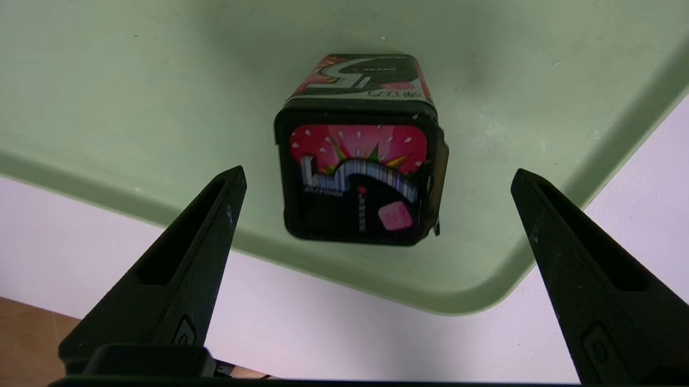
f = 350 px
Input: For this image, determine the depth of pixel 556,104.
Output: 15.2 centimetres
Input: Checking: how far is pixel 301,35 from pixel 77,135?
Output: 13.4 centimetres
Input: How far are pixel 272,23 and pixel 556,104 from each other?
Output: 12.7 centimetres
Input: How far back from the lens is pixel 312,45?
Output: 14.9 centimetres
